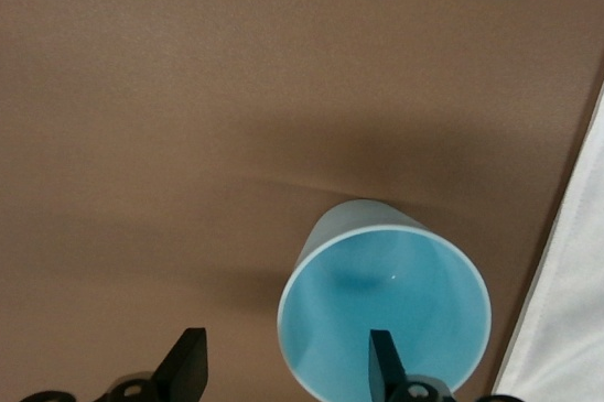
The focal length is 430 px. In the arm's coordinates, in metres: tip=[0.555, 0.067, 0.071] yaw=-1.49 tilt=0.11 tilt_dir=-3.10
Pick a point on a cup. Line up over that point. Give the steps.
Cup: at (371, 270)
Going straight down, the gripper lands at: (286, 365)
Error right in the picture ≈ 0.042 m
Error up in the picture ≈ 0.011 m
Picture right, in the arm's axes = (cos(yaw), sin(yaw)) = (cos(-1.49), sin(-1.49)) = (0.081, -0.997)
Picture up, in the arm's axes = (-sin(yaw), cos(yaw)) = (0.997, 0.081)
Move = error right × picture right + error up × picture up = 0.042 × (0.081, -0.997) + 0.011 × (0.997, 0.081) = (0.014, -0.041) m
Target = tip + move = (0.555, 0.067) + (0.014, -0.041) = (0.569, 0.026) m
Distance to move = √(0.014² + (-0.041)²) = 0.043 m
Lined up before moving (within 0.02 m)? 0.043 ≥ 0.02, so no
